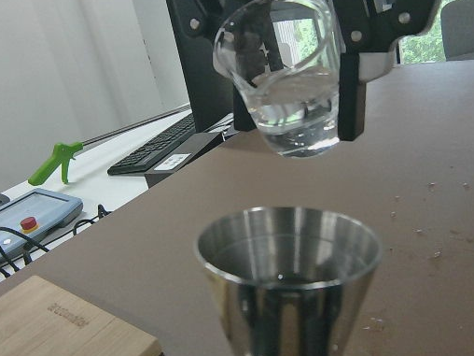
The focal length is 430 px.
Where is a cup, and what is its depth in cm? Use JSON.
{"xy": [276, 46], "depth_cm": 16.8}
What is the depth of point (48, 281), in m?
0.550
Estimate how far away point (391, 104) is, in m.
0.908
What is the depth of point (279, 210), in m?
0.266
